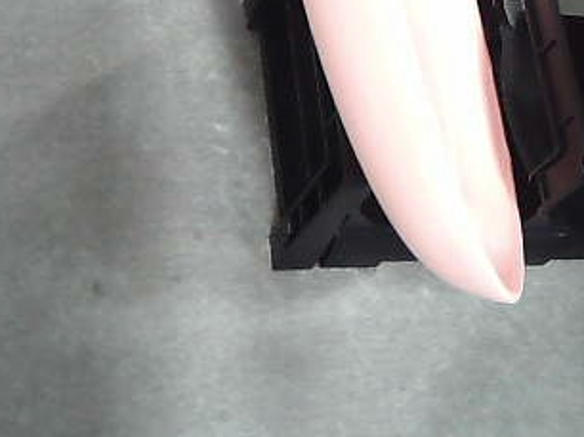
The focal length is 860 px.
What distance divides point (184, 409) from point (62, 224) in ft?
0.262

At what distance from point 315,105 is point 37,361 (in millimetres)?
128

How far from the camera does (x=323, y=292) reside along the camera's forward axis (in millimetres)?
332

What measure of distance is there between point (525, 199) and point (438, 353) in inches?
2.72

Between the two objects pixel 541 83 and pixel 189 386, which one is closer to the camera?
pixel 189 386

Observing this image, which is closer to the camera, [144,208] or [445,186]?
[445,186]

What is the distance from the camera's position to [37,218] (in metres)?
0.311

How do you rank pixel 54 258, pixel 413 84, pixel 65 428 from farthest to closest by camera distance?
pixel 54 258
pixel 65 428
pixel 413 84

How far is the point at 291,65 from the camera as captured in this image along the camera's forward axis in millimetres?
325

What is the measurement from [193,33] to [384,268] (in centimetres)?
12.4

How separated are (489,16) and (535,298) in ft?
0.395

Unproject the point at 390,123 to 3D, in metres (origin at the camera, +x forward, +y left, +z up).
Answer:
(0.208, -0.023, 0.023)

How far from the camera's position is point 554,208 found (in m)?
0.348

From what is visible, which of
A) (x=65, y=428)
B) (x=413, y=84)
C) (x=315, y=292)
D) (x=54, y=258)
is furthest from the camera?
(x=315, y=292)

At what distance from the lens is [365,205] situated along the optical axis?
0.318 metres

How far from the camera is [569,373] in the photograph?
34.7 cm

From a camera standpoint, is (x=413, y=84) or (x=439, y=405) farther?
(x=439, y=405)

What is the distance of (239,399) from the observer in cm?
30.6

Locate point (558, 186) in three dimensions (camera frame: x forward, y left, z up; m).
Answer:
(0.313, -0.096, 0.012)

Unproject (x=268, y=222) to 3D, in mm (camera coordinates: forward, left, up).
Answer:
(337, 9, -2)

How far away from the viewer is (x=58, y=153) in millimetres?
323

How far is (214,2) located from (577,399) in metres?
0.221

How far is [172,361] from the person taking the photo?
11.99 inches
